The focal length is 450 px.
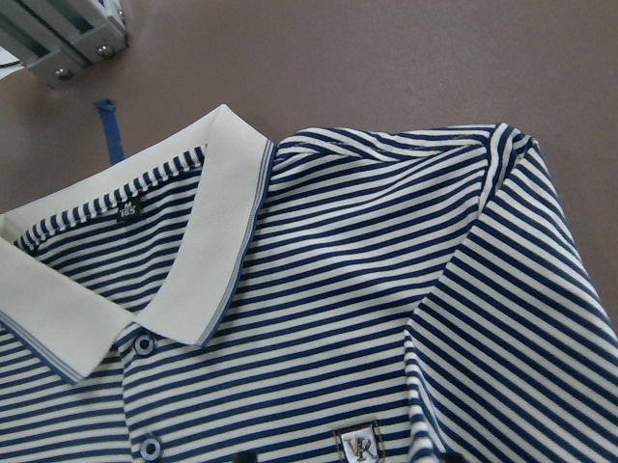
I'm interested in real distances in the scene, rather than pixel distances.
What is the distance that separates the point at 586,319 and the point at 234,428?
0.524ft

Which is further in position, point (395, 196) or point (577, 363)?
point (395, 196)

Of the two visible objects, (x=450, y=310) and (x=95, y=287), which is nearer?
(x=450, y=310)

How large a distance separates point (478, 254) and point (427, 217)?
0.031 meters

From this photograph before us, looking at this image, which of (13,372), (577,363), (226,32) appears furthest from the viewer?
(226,32)

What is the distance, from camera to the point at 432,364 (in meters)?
0.195

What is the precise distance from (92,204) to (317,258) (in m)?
0.139

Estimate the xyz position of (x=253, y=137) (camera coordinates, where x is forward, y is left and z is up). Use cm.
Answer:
(24.3, 3.1, 5.1)

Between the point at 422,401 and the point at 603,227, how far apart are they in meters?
0.112

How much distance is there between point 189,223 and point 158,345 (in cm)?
6.5

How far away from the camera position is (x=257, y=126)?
10.13 inches

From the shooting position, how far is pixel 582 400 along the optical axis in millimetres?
174

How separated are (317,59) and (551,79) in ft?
0.408

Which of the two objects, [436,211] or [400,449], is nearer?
[400,449]

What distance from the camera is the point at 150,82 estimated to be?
0.935 ft

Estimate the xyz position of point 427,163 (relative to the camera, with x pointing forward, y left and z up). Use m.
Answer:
(0.218, -0.057, 0.033)

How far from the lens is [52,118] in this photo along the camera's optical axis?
0.296 meters

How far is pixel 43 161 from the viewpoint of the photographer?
288mm

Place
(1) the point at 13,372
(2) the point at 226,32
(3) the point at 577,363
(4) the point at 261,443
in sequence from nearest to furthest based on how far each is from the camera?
(3) the point at 577,363 → (4) the point at 261,443 → (1) the point at 13,372 → (2) the point at 226,32

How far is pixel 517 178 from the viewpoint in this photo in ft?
0.646

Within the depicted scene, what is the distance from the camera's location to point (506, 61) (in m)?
0.229

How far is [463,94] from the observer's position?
0.230m

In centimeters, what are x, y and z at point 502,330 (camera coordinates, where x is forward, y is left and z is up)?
(18.9, -8.1, -4.3)
